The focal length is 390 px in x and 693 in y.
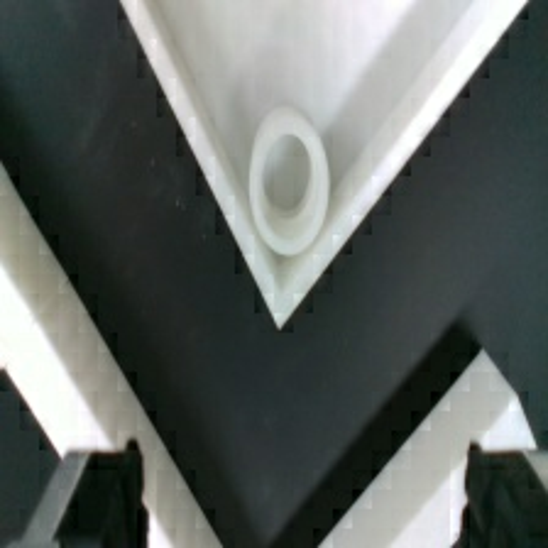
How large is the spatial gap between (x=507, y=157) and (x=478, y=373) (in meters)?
0.06

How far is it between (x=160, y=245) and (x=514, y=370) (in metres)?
0.19

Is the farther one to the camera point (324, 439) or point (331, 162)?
point (324, 439)

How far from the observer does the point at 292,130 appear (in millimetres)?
157

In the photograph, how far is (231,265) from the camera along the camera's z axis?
191 millimetres

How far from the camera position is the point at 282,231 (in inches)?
6.55

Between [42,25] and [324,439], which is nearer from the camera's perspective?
[42,25]

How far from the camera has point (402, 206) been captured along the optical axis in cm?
18.9

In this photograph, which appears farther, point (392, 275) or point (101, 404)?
point (392, 275)

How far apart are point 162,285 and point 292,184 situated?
70mm

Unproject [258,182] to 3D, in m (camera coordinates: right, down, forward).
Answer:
(-0.008, -0.020, 0.160)

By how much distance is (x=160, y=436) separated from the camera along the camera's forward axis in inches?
8.06

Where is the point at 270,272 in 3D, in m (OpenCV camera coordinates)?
(-0.003, 0.001, 0.163)

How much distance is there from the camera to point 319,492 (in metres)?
0.21

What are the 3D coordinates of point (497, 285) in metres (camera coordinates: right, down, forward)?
(0.112, 0.004, 0.198)

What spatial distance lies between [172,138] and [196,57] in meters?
0.02

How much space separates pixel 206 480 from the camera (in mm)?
210

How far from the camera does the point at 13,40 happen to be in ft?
0.56

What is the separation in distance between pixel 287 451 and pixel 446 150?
11.8 cm

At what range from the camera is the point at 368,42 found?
17.5cm

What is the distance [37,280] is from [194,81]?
0.282ft
